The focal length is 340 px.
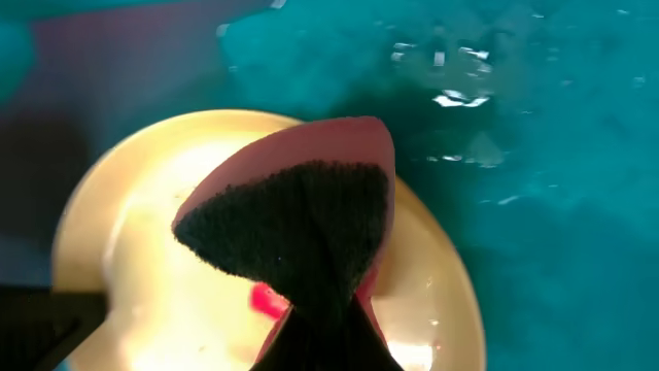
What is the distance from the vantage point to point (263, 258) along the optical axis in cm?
7.3

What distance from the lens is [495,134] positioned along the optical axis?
125 millimetres

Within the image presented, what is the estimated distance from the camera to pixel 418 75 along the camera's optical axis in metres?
0.127

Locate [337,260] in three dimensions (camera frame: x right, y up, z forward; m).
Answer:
(0.002, -0.016, 0.071)

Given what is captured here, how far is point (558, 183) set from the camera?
0.123 m

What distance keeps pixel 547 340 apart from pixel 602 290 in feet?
0.094

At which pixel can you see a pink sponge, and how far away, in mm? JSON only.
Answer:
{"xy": [299, 201], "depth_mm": 73}

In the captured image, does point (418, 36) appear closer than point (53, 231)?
Yes

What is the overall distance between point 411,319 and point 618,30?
131 mm

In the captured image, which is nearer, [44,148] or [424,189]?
[424,189]

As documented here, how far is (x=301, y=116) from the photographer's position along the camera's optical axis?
139 millimetres

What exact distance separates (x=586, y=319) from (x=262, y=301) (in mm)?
133

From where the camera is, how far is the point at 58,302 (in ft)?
0.469

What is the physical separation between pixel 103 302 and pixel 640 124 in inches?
9.42

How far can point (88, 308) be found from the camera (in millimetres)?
157

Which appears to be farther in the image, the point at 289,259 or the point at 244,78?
the point at 244,78

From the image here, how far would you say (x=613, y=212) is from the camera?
0.397ft

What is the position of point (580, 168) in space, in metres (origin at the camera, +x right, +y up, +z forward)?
(0.093, 0.006, 0.121)
